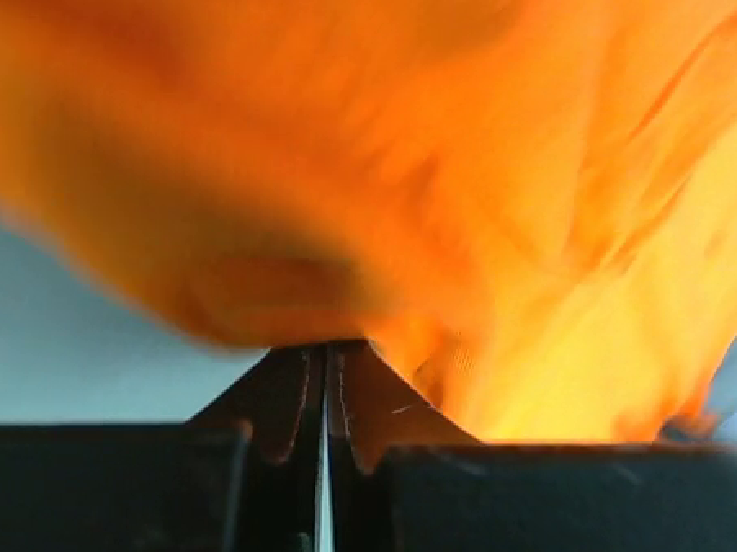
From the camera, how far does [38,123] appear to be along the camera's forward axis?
8.7cm

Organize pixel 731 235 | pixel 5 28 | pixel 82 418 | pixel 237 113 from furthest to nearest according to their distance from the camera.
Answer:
pixel 731 235 → pixel 82 418 → pixel 237 113 → pixel 5 28

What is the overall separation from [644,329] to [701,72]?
126 millimetres

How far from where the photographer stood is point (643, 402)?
0.331 meters

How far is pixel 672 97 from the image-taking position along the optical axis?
0.179m

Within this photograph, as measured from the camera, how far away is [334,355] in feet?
0.352

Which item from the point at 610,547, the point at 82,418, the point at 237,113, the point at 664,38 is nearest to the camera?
the point at 610,547

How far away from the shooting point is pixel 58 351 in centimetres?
11.6

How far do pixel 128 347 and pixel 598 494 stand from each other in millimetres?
110

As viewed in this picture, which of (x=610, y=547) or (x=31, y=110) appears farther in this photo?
(x=31, y=110)

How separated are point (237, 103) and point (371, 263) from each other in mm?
48

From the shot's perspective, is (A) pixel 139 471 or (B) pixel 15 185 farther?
(B) pixel 15 185

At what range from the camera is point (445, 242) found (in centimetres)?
15.4

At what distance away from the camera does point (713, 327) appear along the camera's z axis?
1.095 ft

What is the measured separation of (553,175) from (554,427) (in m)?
0.136

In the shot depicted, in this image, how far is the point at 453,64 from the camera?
126 millimetres

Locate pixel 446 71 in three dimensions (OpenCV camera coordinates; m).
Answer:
(0.015, -0.041, 0.126)

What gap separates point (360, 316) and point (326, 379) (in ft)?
0.132

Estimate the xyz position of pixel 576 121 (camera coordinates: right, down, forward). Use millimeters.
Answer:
(50, -38, 157)

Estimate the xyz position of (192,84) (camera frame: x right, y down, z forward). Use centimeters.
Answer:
(-2.8, -3.0, 9.7)

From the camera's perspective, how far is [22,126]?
0.283ft

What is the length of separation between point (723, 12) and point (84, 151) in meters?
0.164

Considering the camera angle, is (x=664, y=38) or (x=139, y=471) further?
(x=664, y=38)
